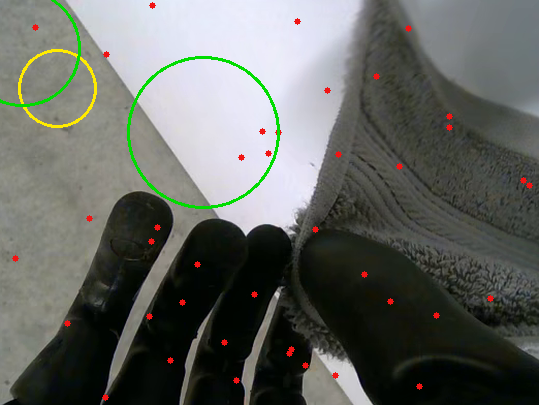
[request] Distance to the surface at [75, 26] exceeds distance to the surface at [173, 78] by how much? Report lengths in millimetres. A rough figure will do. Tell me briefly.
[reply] Around 124 mm, I think.
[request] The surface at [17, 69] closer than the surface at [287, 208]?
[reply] Nope
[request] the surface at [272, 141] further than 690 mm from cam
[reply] Nope
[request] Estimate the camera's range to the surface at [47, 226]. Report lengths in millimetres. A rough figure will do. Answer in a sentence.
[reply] It's 538 mm away.
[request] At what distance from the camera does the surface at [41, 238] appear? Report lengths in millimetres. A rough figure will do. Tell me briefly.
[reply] Around 533 mm.
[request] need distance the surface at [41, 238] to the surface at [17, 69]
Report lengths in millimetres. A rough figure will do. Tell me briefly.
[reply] Around 234 mm, point to point.
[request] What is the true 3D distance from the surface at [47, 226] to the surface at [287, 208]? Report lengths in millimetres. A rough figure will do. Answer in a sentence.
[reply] It's about 327 mm.
